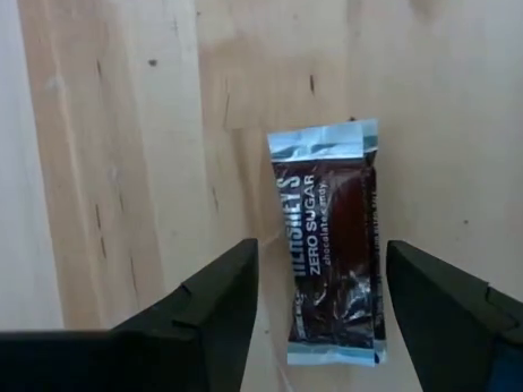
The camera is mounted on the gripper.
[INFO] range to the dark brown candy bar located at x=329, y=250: 10 cm
